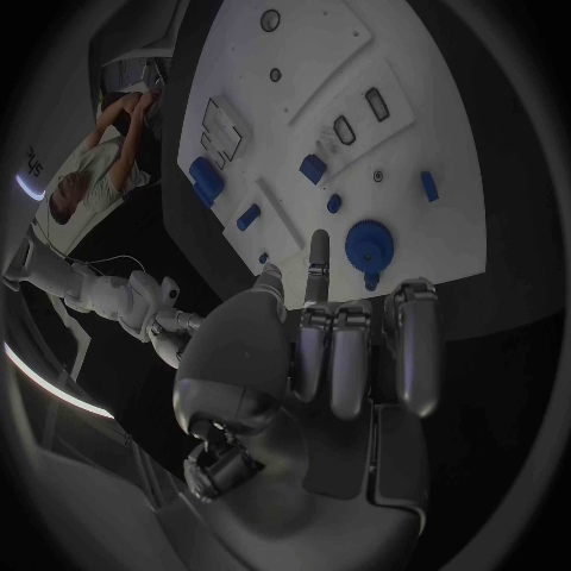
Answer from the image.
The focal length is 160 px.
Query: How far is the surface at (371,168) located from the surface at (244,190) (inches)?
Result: 7 inches.
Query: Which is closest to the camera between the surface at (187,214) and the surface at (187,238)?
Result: The surface at (187,214).
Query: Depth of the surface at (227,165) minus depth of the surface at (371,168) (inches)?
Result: 3 inches.
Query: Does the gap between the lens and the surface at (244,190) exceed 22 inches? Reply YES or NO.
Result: NO.
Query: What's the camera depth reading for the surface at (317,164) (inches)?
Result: 6 inches.
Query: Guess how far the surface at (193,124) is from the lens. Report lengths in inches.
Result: 7 inches.
